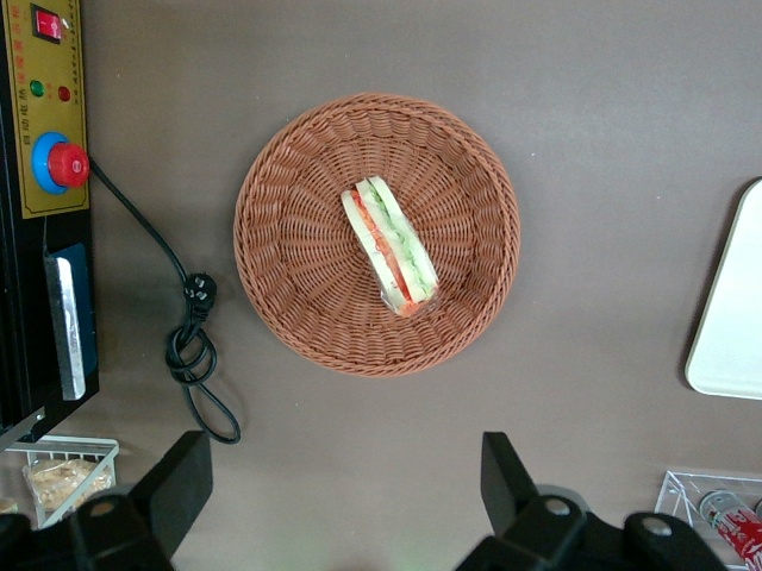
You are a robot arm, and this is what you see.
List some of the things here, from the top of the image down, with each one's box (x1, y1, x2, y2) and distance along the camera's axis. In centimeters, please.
- black machine: [0, 0, 99, 450]; 46.3 cm
- round wicker basket: [235, 94, 519, 377]; 52.3 cm
- wrapped sandwich: [342, 176, 438, 316]; 42.0 cm
- white tray: [686, 181, 762, 400]; 56.0 cm
- white wire basket: [6, 435, 119, 529]; 59.3 cm
- packaged bread: [24, 458, 113, 512]; 58.3 cm
- white wire basket: [655, 470, 762, 571]; 61.5 cm

